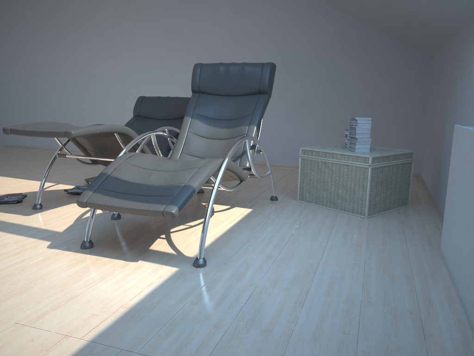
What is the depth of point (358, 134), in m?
3.490
